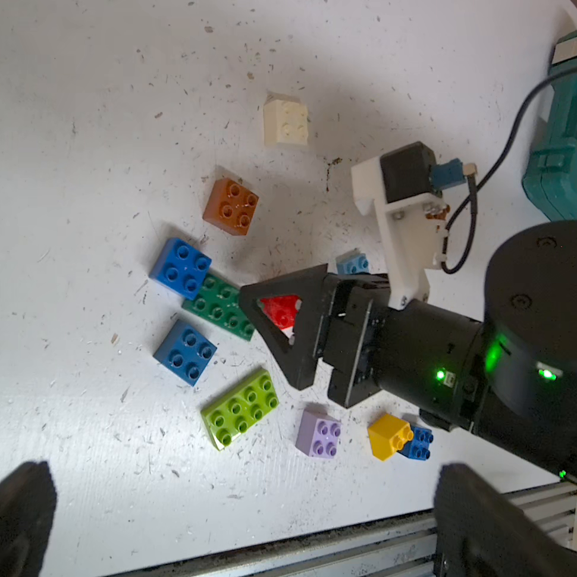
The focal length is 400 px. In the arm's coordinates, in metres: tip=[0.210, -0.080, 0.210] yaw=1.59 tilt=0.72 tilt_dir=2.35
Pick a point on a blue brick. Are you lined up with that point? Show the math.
Blue brick: pixel (181, 267)
Going straight down, the gripper lands at: (84, 342)
Error right in the picture ≈ 0.062 m
Error up in the picture ≈ 0.046 m
Picture right, in the arm's axes = (cos(yaw), sin(yaw)) = (cos(1.59), sin(1.59)) = (-0.019, 1.000)
Picture up, in the arm's axes = (-sin(yaw), cos(yaw)) = (-1.000, -0.019)
Move = error right × picture right + error up × picture up = 0.062 × (-0.019, 1.000) + 0.046 × (-1.000, -0.019) = (-0.047, 0.061) m
Target = tip + move = (0.210, -0.080) + (-0.047, 0.061) = (0.163, -0.019) m
Length of the move = √((-0.047)² + 0.061²) = 0.077 m
Lined up (within 0.02 m)? 0.077 ≥ 0.02, so no
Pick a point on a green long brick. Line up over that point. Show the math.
Green long brick: pixel (248, 401)
Going straight down, the gripper lands at: (84, 342)
Error right in the picture ≈ 0.122 m
Error up in the picture ≈ -0.055 m
Picture right, in the arm's axes = (cos(yaw), sin(yaw)) = (cos(1.59), sin(1.59)) = (-0.019, 1.000)
Picture up, in the arm's axes = (-sin(yaw), cos(yaw)) = (-1.000, -0.019)
Move = error right × picture right + error up × picture up = 0.122 × (-0.019, 1.000) + (-0.055) × (-1.000, -0.019) = (0.053, 0.123) m
Target = tip + move = (0.210, -0.080) + (0.053, 0.123) = (0.263, 0.043) m
Length of the move = √(0.053² + 0.123²) = 0.134 m
Lined up already (within 0.02 m)? 0.134 ≥ 0.02, so no
